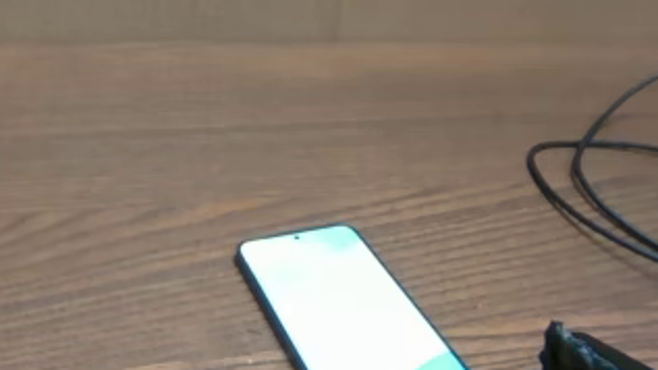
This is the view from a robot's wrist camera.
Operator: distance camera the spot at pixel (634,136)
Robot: 0.604 metres
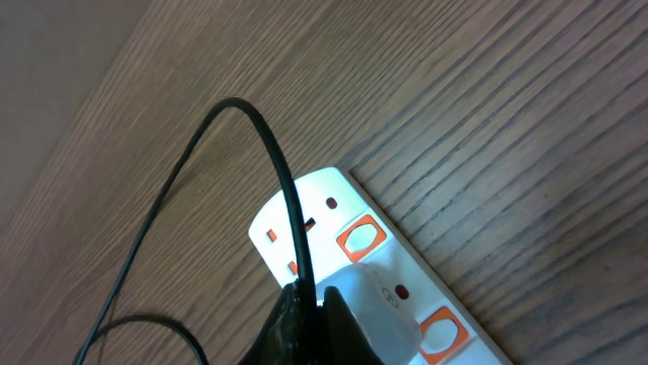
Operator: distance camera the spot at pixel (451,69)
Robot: 0.171 metres
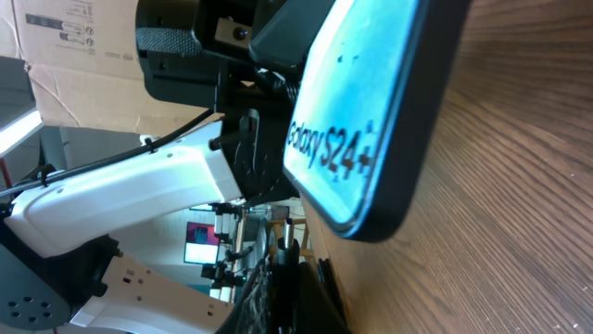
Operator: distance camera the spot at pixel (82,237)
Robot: 0.256 metres
